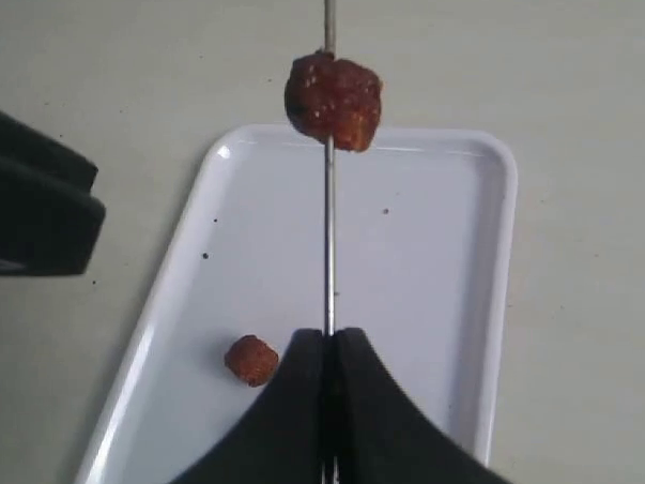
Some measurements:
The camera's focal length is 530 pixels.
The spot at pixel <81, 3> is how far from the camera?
Approximately 0.47 metres.

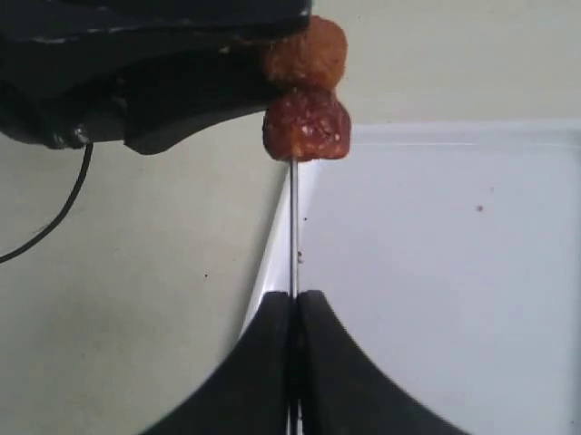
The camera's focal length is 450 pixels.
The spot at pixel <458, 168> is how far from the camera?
Approximately 0.26 metres.

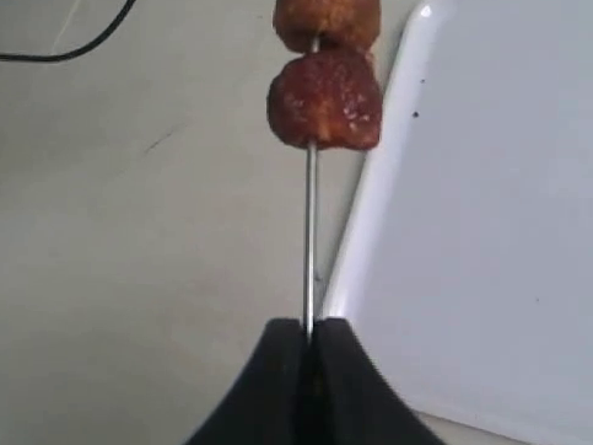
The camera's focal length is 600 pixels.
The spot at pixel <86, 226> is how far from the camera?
Approximately 0.57 metres.

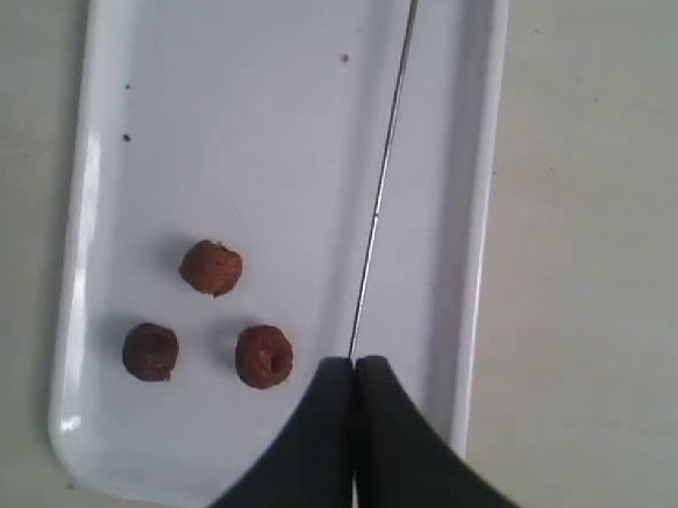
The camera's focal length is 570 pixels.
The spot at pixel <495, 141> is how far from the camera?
Approximately 0.24 metres.

